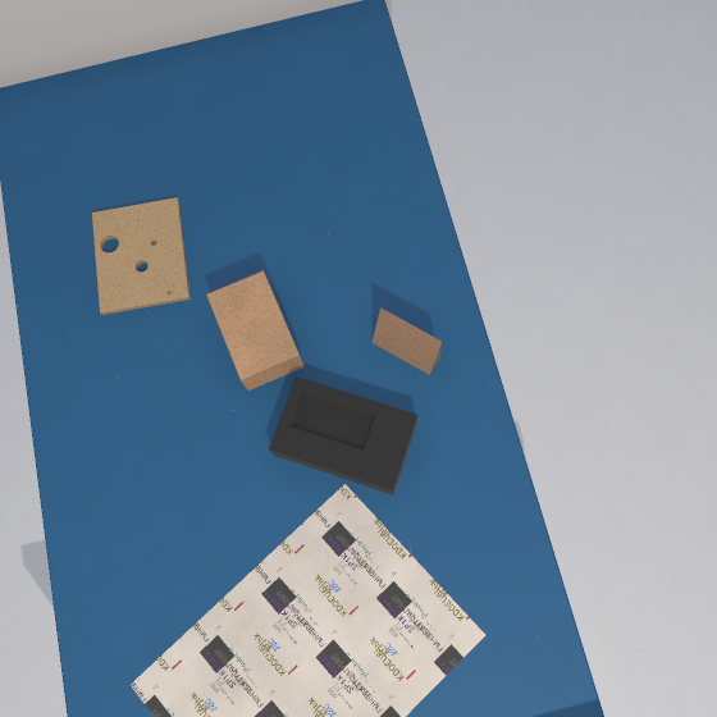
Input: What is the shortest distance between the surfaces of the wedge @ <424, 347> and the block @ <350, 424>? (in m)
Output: 0.05
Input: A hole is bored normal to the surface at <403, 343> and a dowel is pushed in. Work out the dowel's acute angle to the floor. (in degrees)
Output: 21
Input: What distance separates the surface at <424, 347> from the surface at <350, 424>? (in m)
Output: 0.11
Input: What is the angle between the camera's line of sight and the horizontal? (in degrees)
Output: 73
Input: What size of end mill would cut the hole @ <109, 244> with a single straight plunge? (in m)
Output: 0.02
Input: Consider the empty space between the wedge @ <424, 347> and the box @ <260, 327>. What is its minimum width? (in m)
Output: 0.08
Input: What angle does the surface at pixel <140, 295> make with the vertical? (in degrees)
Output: 90
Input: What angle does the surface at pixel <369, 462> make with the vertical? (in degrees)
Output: 90
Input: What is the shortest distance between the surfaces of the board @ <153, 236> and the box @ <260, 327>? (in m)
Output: 0.03
